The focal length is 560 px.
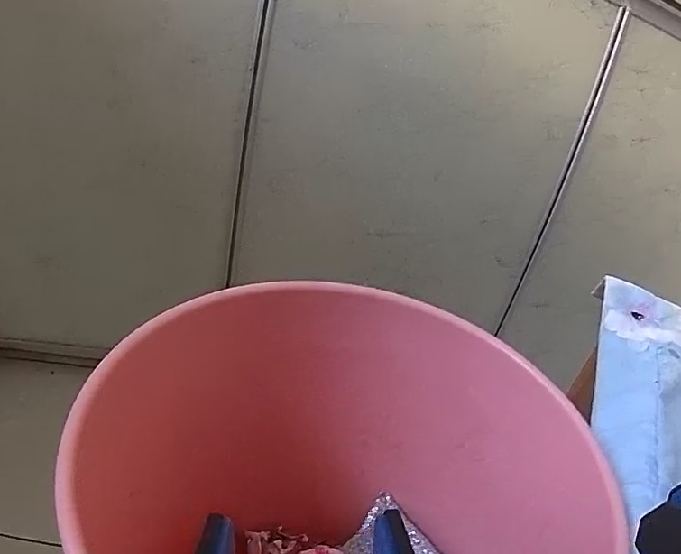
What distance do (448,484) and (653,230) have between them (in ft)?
1.987

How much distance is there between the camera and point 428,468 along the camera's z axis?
1.017 feet

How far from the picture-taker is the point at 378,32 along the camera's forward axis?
572mm

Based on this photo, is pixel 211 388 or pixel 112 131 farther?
pixel 112 131

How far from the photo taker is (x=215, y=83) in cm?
59.0

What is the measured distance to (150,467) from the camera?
0.223m

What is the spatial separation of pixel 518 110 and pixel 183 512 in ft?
1.865

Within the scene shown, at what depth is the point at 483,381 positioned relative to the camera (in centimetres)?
27.5

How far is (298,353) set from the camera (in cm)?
28.9

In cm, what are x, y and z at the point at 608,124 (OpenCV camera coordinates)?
(33.6, -20.7, 63.2)

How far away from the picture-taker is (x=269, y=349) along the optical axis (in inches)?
11.07

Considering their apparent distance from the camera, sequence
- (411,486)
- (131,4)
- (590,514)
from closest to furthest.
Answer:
(590,514), (411,486), (131,4)

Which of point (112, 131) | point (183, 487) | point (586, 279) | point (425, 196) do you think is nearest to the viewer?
point (183, 487)

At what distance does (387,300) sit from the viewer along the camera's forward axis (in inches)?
11.26

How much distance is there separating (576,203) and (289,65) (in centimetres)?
40.3

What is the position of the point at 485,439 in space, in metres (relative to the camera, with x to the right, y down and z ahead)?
(0.078, 0.084, 0.278)

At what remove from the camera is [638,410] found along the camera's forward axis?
267 mm

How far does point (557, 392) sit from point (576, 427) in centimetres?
2.1

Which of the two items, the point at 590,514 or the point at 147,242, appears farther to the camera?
the point at 147,242

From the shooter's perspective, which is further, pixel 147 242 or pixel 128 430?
pixel 147 242

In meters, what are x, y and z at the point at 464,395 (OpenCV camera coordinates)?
(0.066, 0.061, 0.283)

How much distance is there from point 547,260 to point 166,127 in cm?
52.5

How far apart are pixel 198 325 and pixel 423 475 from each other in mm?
163
